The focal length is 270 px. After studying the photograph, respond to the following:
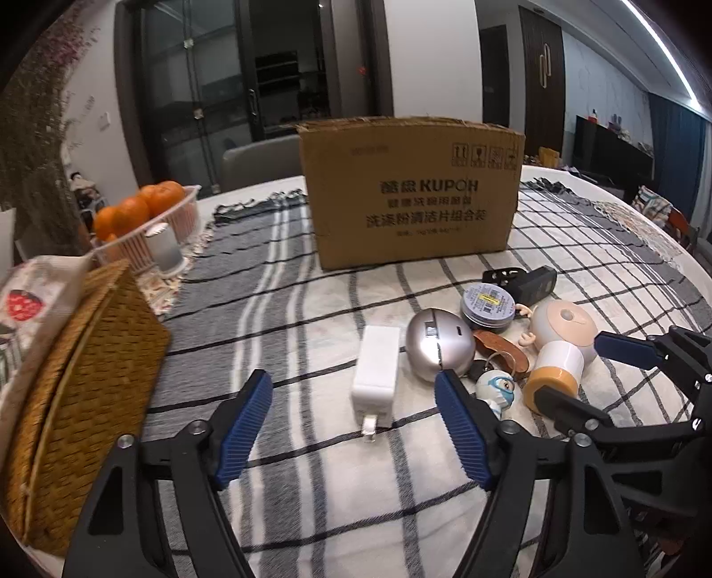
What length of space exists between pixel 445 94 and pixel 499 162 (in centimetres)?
148.3

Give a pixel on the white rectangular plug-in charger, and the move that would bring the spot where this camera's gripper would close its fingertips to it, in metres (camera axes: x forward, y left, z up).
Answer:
(375,374), offset (0.012, -0.012, -0.003)

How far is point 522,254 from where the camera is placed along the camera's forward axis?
29.5 centimetres

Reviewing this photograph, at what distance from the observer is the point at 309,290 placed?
0.274 meters

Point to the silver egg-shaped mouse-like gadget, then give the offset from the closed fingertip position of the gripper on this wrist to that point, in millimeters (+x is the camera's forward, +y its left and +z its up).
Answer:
[439,345], offset (41, -57, 7)

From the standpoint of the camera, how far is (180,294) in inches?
11.33

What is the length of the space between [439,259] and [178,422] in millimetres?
303

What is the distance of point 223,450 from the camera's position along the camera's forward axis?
0.064 meters

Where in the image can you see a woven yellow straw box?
[85, 383]

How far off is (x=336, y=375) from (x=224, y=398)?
8.8cm

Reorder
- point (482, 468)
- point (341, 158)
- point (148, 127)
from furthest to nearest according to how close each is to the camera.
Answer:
point (148, 127)
point (341, 158)
point (482, 468)

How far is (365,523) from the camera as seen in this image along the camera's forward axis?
0.113 metres

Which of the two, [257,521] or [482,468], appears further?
[257,521]

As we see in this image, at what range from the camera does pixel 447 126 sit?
0.644 ft

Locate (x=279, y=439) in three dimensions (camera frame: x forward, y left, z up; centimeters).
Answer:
(15.7, 4.8, -8.9)

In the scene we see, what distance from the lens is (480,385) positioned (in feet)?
0.508

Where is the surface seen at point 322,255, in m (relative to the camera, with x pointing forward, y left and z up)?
(0.277, 0.031, 0.048)

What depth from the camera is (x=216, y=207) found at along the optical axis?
0.546 metres

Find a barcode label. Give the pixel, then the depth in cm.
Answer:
(488, 307), 20.8 cm

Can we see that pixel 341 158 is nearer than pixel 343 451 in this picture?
No

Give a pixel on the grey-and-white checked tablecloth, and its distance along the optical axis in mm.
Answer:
[285,276], 296 mm

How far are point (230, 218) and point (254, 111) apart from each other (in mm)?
1185
